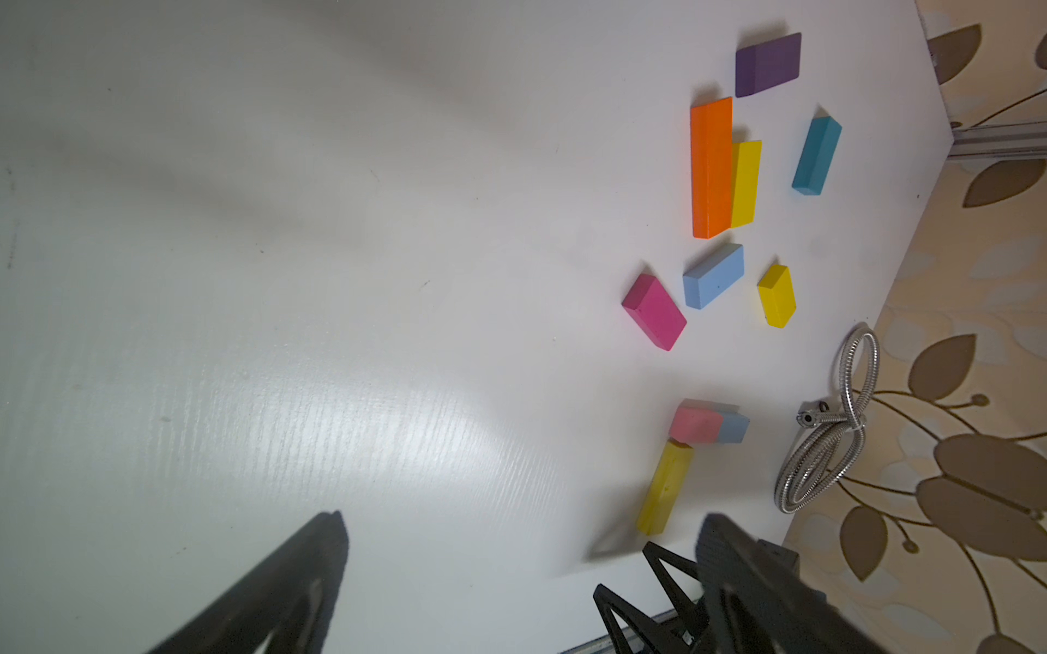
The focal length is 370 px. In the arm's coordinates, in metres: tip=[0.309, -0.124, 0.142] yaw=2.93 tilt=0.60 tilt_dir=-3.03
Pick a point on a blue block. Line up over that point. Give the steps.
Blue block: pixel (823, 134)
Where the gripper would land: (393, 366)
Offset right in the picture ≈ 0.387 m
Offset up in the picture ≈ 0.138 m
Picture right, in the arm's axes = (cos(yaw), sin(yaw)) = (cos(2.93), sin(2.93)) = (-0.978, 0.210)
Picture up, in the arm's axes = (-sin(yaw), cos(yaw)) = (-0.210, -0.978)
Move = offset right * picture right + offset up * picture up = 0.387 * (-0.978, 0.210) + 0.138 * (-0.210, -0.978) = (-0.407, -0.054) m
Target = tip + move = (0.309, -0.124) + (-0.407, -0.054) = (-0.098, -0.178) m
Distance to move = sqrt((-0.407)^2 + (-0.054)^2) = 0.411 m
Lined up before the move (within 0.02 m)? 0.411 >= 0.02, so no
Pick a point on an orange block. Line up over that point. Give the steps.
Orange block: pixel (710, 116)
Where the gripper would land: (393, 366)
Offset right in the picture ≈ 0.222 m
Offset up in the picture ≈ 0.135 m
Picture right, in the arm's axes = (cos(yaw), sin(yaw)) = (cos(2.93), sin(2.93)) = (-0.978, 0.210)
Picture up, in the arm's axes = (-sin(yaw), cos(yaw)) = (-0.210, -0.978)
Move = offset right * picture right + offset up * picture up = 0.222 * (-0.978, 0.210) + 0.135 * (-0.210, -0.978) = (-0.245, -0.085) m
Target = tip + move = (0.309, -0.124) + (-0.245, -0.085) = (0.064, -0.209) m
Distance to move = sqrt((-0.245)^2 + (-0.085)^2) = 0.259 m
Lined up before the move (within 0.02 m)? 0.259 >= 0.02, so no
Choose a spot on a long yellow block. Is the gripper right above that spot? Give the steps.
Long yellow block: pixel (678, 453)
Where the gripper would land: (393, 366)
Offset right in the picture ≈ 0.246 m
Offset up in the picture ≈ -0.131 m
Picture right, in the arm's axes = (cos(yaw), sin(yaw)) = (cos(2.93), sin(2.93)) = (-0.978, 0.210)
Picture up, in the arm's axes = (-sin(yaw), cos(yaw)) = (-0.210, -0.978)
Move = offset right * picture right + offset up * picture up = 0.246 * (-0.978, 0.210) + (-0.131) * (-0.210, -0.978) = (-0.213, 0.180) m
Target = tip + move = (0.309, -0.124) + (-0.213, 0.180) = (0.096, 0.056) m
Distance to move = sqrt((-0.213)^2 + 0.180^2) = 0.279 m
Lined up (within 0.02 m)? 0.279 >= 0.02, so no
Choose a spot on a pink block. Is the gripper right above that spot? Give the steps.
Pink block: pixel (649, 303)
Where the gripper would land: (393, 366)
Offset right in the picture ≈ 0.181 m
Offset up in the picture ≈ 0.014 m
Picture right, in the arm's axes = (cos(yaw), sin(yaw)) = (cos(2.93), sin(2.93)) = (-0.978, 0.210)
Picture up, in the arm's axes = (-sin(yaw), cos(yaw)) = (-0.210, -0.978)
Move = offset right * picture right + offset up * picture up = 0.181 * (-0.978, 0.210) + 0.014 * (-0.210, -0.978) = (-0.180, 0.024) m
Target = tip + move = (0.309, -0.124) + (-0.180, 0.024) = (0.129, -0.100) m
Distance to move = sqrt((-0.180)^2 + 0.024^2) = 0.182 m
Lined up (within 0.02 m)? 0.182 >= 0.02, so no
